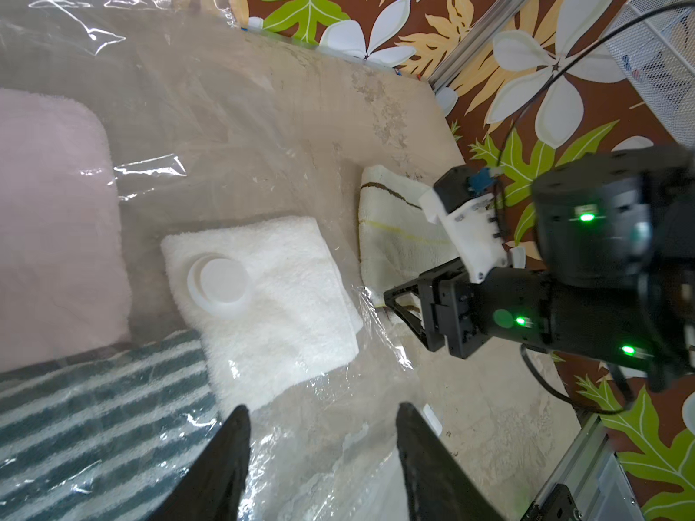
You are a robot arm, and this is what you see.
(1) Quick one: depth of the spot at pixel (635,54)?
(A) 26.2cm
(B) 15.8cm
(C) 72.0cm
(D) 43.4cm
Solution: (D)
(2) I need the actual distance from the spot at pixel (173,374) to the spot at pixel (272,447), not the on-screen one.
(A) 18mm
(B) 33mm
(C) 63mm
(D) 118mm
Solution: (D)
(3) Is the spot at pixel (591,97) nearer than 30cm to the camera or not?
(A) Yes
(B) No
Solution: (B)
